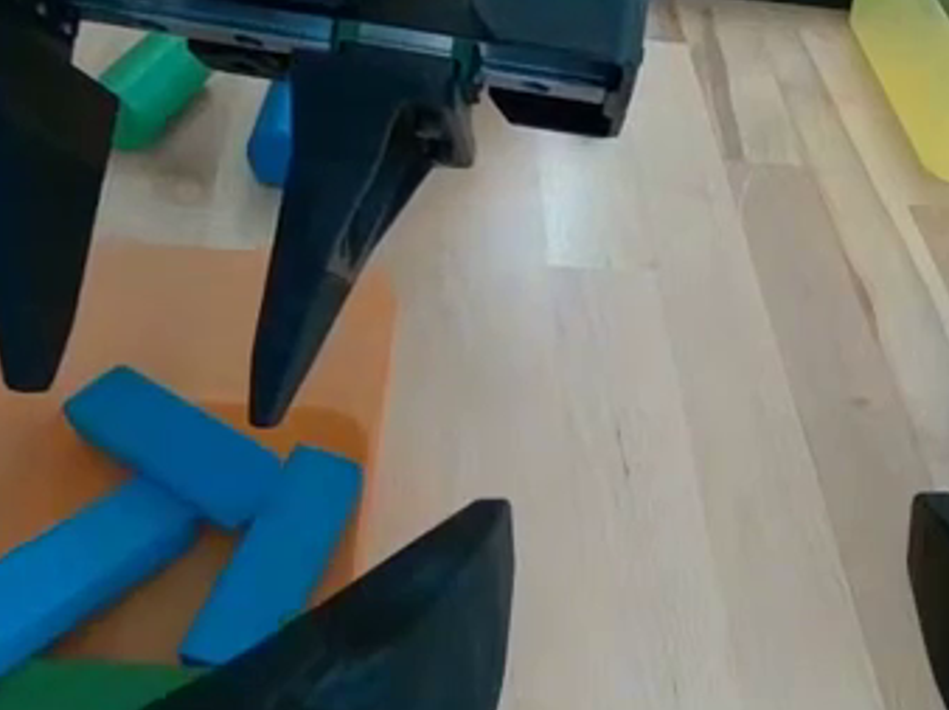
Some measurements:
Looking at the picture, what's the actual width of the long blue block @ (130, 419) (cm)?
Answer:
About 2.6 centimetres.
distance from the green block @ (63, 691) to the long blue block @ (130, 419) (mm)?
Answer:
About 86 millimetres.
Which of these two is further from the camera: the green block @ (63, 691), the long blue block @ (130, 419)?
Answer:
The long blue block.
